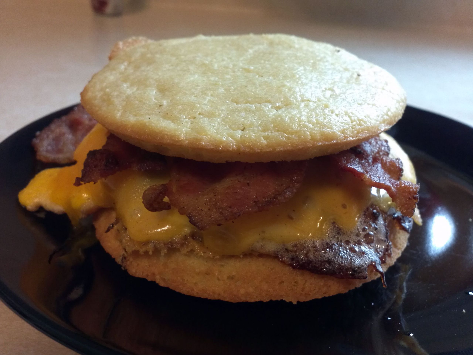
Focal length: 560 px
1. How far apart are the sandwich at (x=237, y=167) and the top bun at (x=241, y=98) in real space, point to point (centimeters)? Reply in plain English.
Between the sandwich at (x=237, y=167) and the top bun at (x=241, y=98), the distance is 2.2 cm.
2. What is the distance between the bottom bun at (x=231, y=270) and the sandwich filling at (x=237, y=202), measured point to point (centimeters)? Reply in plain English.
The distance of the bottom bun at (x=231, y=270) from the sandwich filling at (x=237, y=202) is about 2.4 cm.
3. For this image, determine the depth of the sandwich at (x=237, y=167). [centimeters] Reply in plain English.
From the look of it, the sandwich at (x=237, y=167) is 17.6 cm from the camera.
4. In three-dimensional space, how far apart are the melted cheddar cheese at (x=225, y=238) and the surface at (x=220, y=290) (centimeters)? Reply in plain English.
Straight-line distance, the melted cheddar cheese at (x=225, y=238) to the surface at (x=220, y=290): 1.7 cm.
